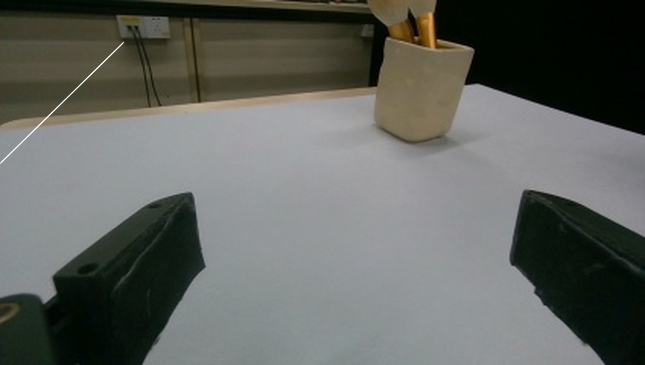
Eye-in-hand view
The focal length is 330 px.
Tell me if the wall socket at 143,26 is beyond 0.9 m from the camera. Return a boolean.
True
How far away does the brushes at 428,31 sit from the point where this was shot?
~0.368 m.
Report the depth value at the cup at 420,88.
~0.363 m.
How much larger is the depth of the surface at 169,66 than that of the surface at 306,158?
~1.023 m.
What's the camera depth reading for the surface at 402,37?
~0.375 m.
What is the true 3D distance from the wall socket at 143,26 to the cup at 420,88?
~1.270 m.
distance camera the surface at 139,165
~0.304 m.
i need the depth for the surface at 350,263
~0.224 m.
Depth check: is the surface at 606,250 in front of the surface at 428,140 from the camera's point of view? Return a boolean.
True
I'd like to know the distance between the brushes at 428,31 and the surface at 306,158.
~0.200 m.
